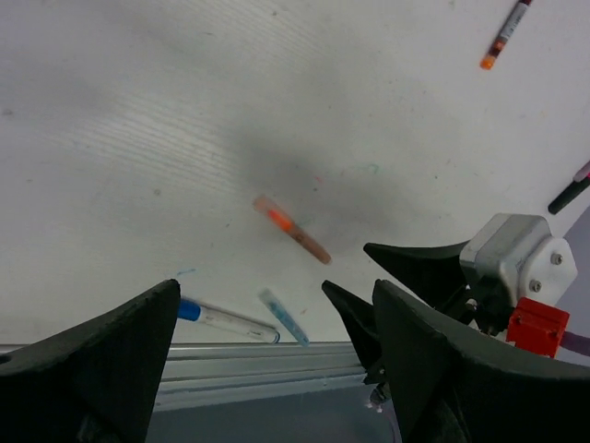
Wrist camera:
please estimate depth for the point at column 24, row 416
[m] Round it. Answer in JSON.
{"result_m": 0.06}
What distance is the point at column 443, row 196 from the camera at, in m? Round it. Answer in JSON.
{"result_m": 0.43}
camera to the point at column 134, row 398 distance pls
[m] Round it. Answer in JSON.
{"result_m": 0.10}
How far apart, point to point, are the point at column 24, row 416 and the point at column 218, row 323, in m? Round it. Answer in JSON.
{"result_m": 0.28}
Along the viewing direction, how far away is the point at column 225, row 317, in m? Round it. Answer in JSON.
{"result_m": 0.34}
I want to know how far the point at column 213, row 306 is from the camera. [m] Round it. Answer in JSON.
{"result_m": 0.34}
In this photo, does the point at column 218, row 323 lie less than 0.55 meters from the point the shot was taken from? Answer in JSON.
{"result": true}
